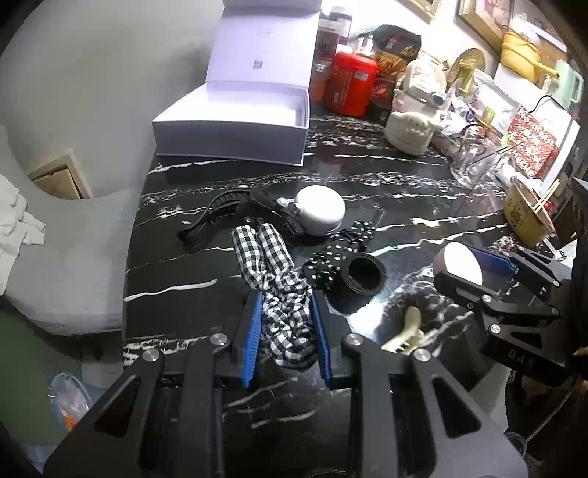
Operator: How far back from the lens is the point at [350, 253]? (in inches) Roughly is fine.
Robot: around 7 in
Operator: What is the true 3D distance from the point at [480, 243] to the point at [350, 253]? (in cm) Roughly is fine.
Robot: around 26 cm
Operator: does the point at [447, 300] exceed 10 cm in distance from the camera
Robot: yes
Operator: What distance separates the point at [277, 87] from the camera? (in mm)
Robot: around 397 mm
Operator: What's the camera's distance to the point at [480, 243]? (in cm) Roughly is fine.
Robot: around 26 cm
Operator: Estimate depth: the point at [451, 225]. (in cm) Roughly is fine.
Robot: around 27 cm
